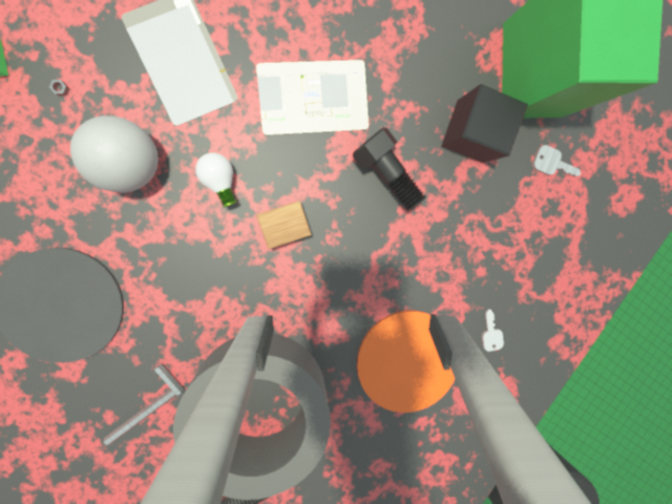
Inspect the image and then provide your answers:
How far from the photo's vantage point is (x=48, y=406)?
284 mm

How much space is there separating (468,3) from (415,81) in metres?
0.08

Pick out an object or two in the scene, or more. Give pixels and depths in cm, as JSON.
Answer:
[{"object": "block", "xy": [284, 225], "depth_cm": 27.3}, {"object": "cube", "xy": [484, 124], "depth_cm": 26.1}, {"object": "bulb", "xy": [216, 176], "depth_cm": 25.7}, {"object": "card", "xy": [312, 97], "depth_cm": 28.2}, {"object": "ball", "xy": [113, 153], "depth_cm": 22.4}, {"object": "bolt", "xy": [389, 167], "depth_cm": 27.2}]

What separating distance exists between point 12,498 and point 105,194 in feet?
0.86

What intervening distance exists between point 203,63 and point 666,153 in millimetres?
417

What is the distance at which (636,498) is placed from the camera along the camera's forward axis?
1321 millimetres

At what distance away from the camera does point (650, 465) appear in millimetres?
1313

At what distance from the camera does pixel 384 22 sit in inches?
11.17

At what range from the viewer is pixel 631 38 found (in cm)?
22.0

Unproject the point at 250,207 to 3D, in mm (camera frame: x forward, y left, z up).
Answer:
(286, 70, 36)

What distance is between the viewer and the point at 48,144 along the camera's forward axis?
0.865 ft

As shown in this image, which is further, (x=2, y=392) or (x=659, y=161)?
(x=659, y=161)

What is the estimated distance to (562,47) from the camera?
0.764 ft

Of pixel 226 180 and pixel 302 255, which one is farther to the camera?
pixel 302 255

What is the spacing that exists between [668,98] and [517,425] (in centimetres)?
40.6

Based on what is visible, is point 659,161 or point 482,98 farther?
point 659,161

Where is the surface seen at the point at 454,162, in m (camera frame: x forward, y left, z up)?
(0.303, -0.102, 0.077)

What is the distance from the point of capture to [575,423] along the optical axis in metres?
1.25
